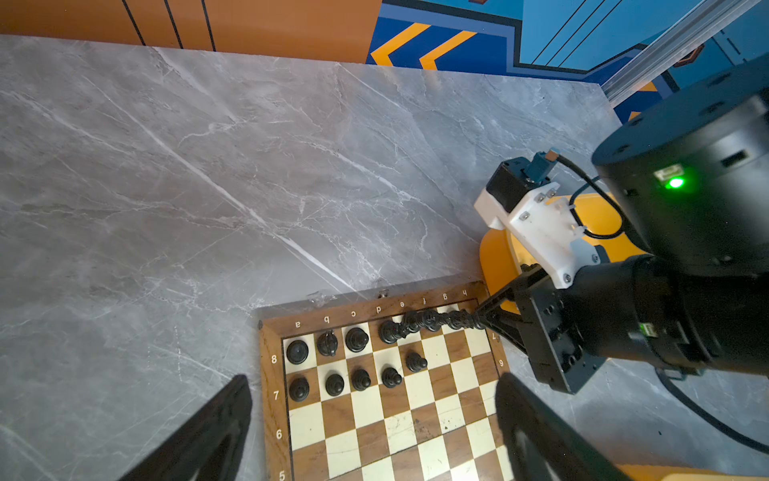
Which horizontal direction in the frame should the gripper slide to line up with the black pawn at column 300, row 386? left
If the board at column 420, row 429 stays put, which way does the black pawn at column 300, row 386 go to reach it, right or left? right
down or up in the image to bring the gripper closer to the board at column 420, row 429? down
